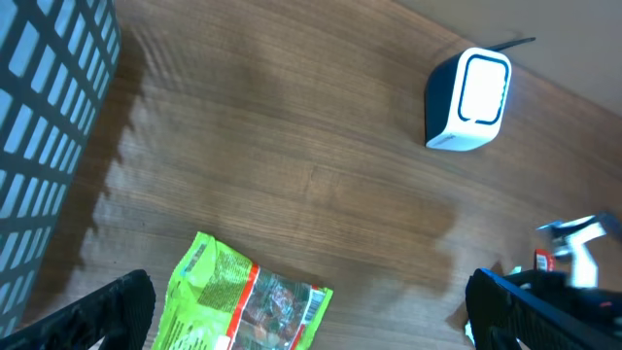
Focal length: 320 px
[request] Seen in this image, does the green packet at pixel (236, 309) lie left or right of the gripper?
[A] right
[B] left
[reply] B
[request] If the gripper moves 30 cm forward, will its fingertips overshoot the green packet at pixel (236, 309)?
[A] Yes
[B] No
[reply] A
[request] Does the barcode at pixel (318, 296) fall outside a 20 cm radius around the gripper's fingertips?
[A] Yes
[B] No
[reply] A
